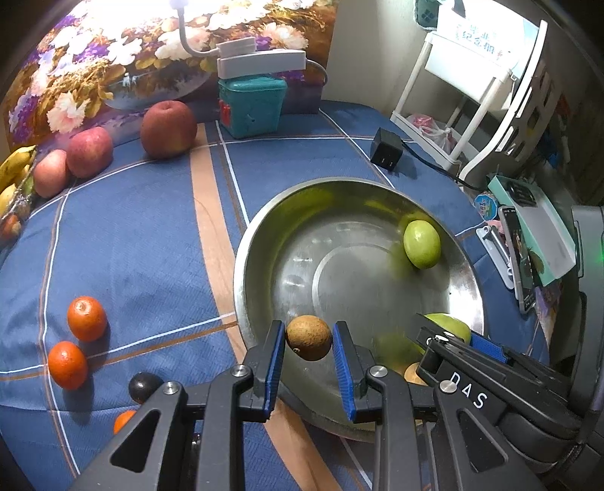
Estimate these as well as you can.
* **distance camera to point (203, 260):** 0.180 m.
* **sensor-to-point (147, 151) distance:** 0.216 m.
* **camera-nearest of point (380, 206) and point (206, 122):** Point (380, 206).
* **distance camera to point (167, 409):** 0.051 m.
